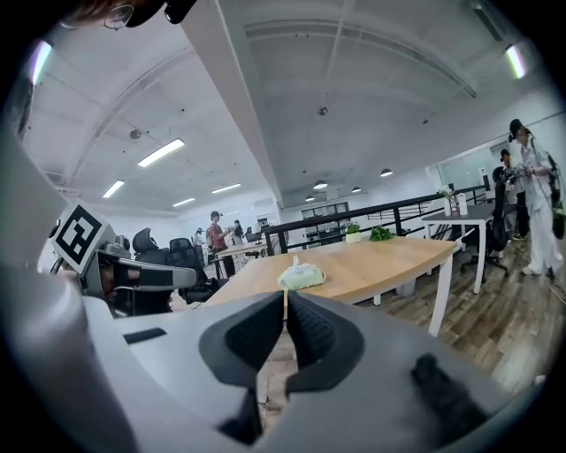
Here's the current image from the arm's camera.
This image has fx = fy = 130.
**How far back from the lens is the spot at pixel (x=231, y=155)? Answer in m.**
4.06 m

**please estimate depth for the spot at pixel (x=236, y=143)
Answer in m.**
3.57 m

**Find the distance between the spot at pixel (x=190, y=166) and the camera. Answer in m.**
3.87 m

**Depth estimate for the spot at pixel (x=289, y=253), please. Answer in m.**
1.15 m

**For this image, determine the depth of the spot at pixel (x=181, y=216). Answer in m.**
5.32 m

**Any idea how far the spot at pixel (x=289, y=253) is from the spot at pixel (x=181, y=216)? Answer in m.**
6.45 m

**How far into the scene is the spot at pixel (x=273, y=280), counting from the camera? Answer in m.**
0.61 m

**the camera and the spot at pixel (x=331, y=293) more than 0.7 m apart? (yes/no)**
no

